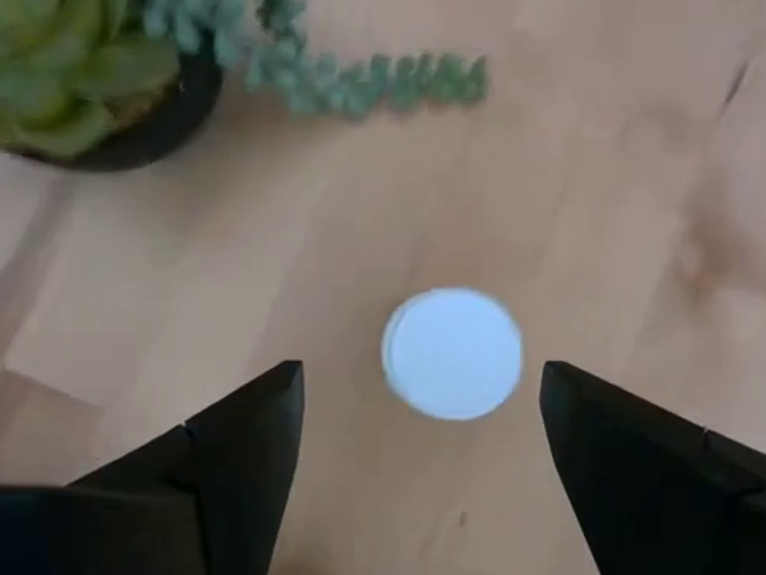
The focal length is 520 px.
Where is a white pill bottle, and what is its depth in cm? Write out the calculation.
Position in the image: (452, 352)
Edges: (382, 354), (522, 354)
Size in the image = 522 - 382 = 140 px
Actual size ≈ 3.7 cm
Distance = focal length × actual size / size in the image = 520 × 3.7 / 140 = 13.7 cm
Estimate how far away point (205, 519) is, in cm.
6.0
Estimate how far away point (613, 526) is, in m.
0.08
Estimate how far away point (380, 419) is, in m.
0.20
